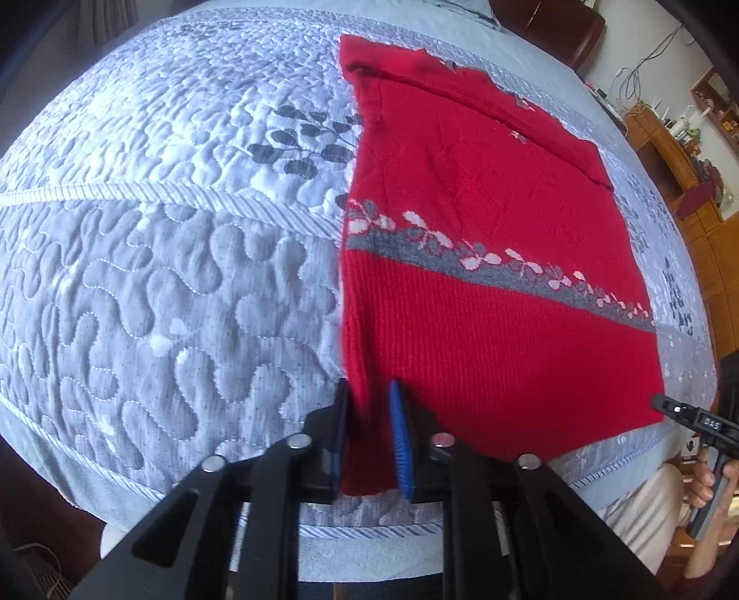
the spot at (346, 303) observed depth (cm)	13.1
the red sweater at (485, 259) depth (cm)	16.9
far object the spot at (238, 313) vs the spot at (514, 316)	spot at (514, 316)
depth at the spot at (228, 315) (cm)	11.3
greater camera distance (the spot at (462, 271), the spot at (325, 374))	spot at (462, 271)
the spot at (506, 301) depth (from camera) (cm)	16.2
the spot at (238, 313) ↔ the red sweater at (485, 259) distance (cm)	14.7
